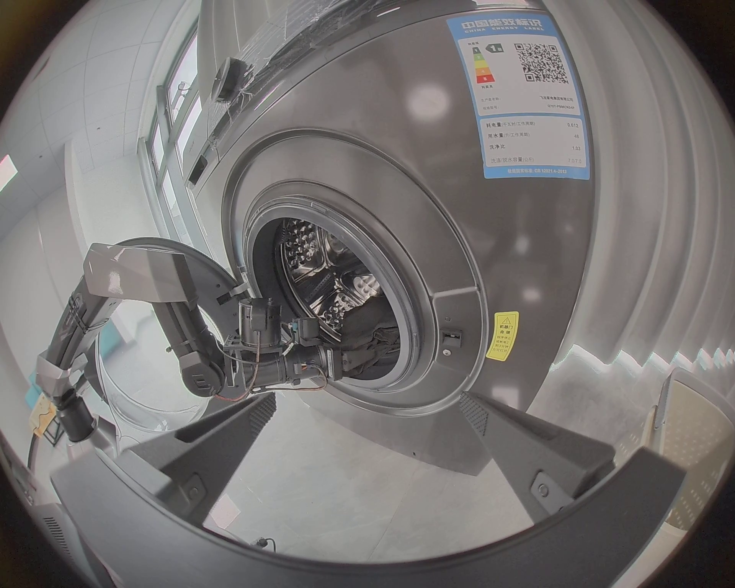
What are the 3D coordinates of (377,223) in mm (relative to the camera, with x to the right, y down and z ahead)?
(8, -59, 163)

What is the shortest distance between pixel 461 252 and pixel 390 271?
0.214 ft

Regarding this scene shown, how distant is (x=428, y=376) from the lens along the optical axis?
228 millimetres

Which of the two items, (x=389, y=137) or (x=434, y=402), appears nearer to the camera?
(x=389, y=137)

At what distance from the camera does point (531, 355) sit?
13.6cm

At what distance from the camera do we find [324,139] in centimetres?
13.6

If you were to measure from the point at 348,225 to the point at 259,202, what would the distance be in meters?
0.145

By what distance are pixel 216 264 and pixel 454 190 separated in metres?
0.409

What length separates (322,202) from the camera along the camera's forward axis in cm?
17.7

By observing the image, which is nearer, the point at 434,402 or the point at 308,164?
the point at 308,164

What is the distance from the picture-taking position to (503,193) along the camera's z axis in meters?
0.097

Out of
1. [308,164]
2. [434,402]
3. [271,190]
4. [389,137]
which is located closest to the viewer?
[389,137]

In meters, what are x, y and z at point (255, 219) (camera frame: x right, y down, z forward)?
(-0.152, -0.101, 0.239)

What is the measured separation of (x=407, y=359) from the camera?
22.5 cm

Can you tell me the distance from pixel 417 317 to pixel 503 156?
147 mm

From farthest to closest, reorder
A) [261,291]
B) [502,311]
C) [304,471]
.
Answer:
1. [304,471]
2. [261,291]
3. [502,311]

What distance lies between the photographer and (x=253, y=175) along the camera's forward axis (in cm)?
20.3

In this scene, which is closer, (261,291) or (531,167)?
(531,167)

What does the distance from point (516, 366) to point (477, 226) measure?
0.131 m

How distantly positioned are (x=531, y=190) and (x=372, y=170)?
0.356 feet

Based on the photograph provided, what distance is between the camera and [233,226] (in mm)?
287

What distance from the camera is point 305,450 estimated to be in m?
0.493

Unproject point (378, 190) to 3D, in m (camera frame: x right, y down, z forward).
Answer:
(0.008, -0.080, 0.144)
